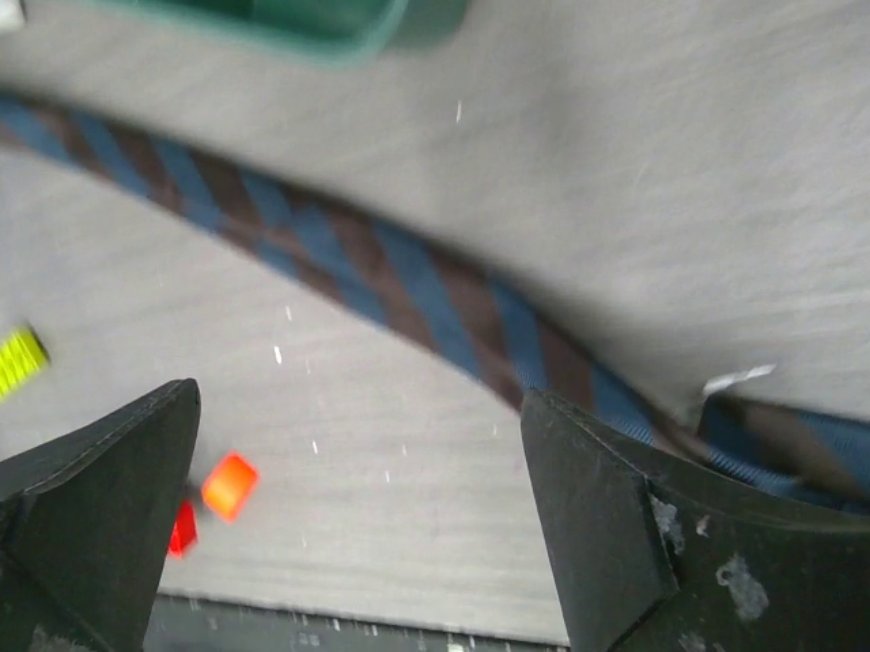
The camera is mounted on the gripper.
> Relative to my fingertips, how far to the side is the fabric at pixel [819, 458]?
right 18.7 centimetres
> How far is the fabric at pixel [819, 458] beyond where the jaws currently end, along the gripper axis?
2.8 centimetres
